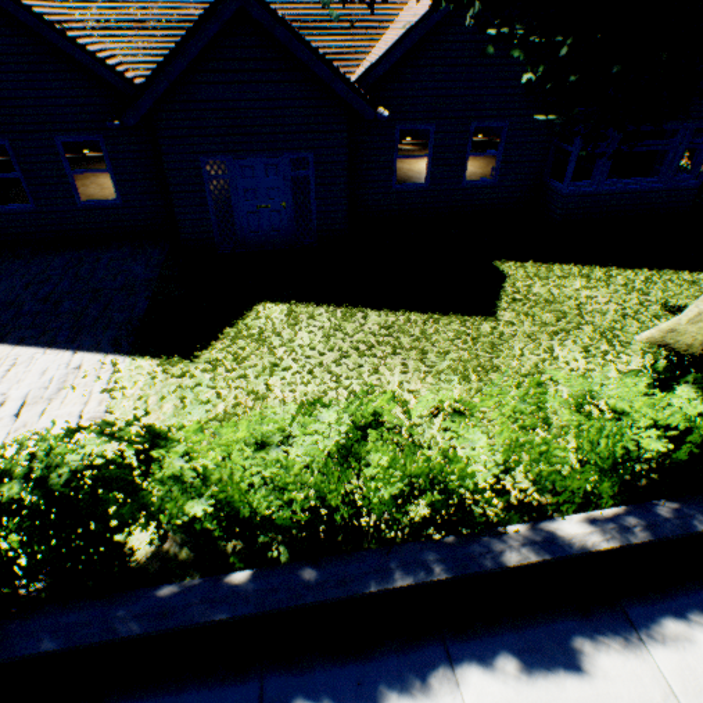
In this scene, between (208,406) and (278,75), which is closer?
(208,406)

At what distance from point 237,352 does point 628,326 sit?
7225mm

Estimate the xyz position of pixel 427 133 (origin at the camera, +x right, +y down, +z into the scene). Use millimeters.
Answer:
(3624, -10413, 20841)

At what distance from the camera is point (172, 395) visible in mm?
6842

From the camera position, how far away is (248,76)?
8888 mm

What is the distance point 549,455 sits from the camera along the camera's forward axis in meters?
3.91

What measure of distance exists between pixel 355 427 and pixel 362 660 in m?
2.03

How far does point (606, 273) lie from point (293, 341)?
7403 millimetres

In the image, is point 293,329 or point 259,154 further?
point 259,154

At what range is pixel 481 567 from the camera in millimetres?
4000

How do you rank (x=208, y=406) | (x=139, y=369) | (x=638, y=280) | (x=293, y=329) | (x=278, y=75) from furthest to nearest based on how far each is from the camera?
(x=638, y=280) → (x=278, y=75) → (x=293, y=329) → (x=139, y=369) → (x=208, y=406)

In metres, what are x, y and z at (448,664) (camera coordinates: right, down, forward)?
(0.85, 2.75, 4.02)

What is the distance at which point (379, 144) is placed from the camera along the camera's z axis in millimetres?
11247

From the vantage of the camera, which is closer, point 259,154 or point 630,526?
point 630,526

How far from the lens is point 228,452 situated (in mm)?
4059

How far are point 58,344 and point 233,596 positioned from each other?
20.7 ft

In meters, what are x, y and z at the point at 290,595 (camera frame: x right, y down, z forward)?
(-0.51, 2.03, 3.77)

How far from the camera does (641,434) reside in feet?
13.4

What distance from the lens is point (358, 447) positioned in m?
4.05

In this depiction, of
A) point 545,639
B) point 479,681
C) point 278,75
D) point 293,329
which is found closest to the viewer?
point 479,681

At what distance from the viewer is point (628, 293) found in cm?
935

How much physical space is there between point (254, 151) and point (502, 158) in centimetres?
679

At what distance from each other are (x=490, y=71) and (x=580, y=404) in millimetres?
9497
